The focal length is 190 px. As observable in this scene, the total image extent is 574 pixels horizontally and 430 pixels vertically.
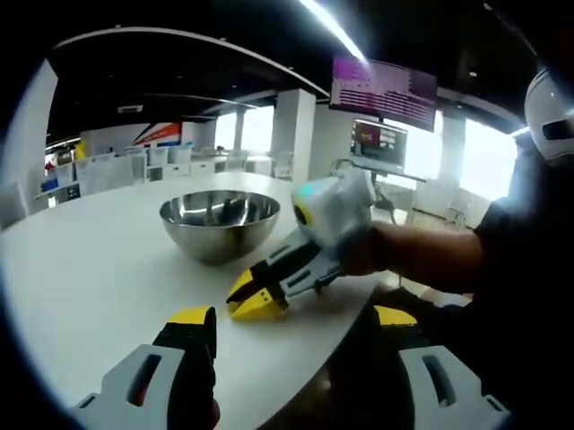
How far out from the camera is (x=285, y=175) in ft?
12.438

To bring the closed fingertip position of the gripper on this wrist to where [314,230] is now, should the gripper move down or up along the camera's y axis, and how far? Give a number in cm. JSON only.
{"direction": "up", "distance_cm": 3.9}

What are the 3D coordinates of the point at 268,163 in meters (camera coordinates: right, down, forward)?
(-0.431, -0.984, 3.283)

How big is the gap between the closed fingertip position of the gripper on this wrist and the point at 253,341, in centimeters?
8.9

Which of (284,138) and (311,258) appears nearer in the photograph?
(311,258)

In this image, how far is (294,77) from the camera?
328.8 cm

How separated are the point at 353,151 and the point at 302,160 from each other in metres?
3.835

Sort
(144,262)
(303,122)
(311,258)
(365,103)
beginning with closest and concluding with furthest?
(311,258), (144,262), (365,103), (303,122)

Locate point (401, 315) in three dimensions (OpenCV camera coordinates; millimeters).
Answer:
(59, 53, 81)

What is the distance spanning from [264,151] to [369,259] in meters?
5.187

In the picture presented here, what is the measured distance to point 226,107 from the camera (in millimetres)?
5154

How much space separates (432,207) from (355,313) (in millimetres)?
4596

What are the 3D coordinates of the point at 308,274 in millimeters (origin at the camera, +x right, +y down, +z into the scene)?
(16, 57, 187)

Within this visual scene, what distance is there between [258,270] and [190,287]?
105 mm

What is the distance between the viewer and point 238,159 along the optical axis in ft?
8.809

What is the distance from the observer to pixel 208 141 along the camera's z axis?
5.794 m

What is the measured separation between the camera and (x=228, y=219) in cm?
33.9

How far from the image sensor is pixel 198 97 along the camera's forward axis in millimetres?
4080

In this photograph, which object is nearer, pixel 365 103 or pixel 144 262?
pixel 144 262

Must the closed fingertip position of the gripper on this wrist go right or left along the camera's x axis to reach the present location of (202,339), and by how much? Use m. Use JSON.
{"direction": "left", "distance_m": 0.037}

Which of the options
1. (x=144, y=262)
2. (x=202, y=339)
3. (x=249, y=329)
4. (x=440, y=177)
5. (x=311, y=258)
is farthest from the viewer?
(x=440, y=177)

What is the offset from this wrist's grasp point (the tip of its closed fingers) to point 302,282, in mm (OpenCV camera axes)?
(12, 12, 55)

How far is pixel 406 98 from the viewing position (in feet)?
2.412

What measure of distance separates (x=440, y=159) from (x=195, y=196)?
15.414 feet

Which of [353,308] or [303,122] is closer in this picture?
[353,308]

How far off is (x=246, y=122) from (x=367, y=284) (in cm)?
604.6

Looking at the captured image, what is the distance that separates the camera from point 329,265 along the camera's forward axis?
181 millimetres
